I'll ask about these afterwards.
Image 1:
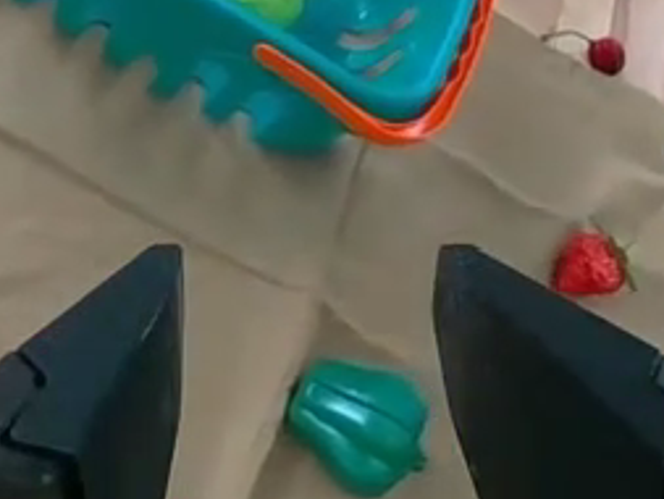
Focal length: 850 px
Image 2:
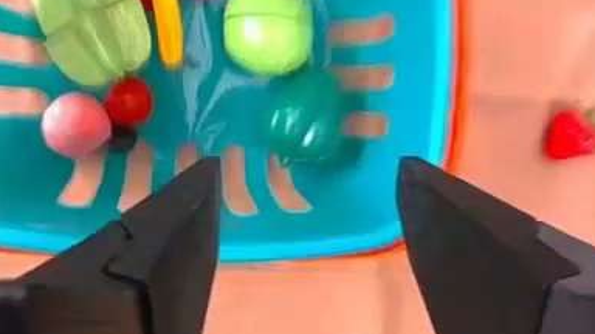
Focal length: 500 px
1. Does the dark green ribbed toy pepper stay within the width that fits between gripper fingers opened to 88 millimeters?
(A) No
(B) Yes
B
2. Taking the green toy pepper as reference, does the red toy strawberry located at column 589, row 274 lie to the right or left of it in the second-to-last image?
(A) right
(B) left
A
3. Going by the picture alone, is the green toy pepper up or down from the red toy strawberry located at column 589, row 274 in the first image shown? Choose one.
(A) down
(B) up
A
